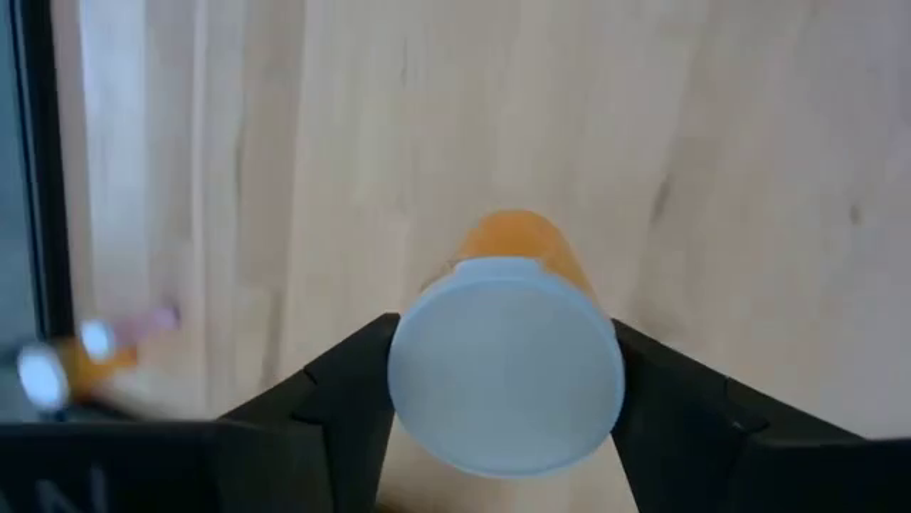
Can the hand, opened 7 cm, get around the white cap near [507, 382]? Yes or no?
yes

How far off is the white cap near [507, 382] from whoever took this picture? Answer in centimeters. Reply in plain English.
Looks like 8.6 cm.

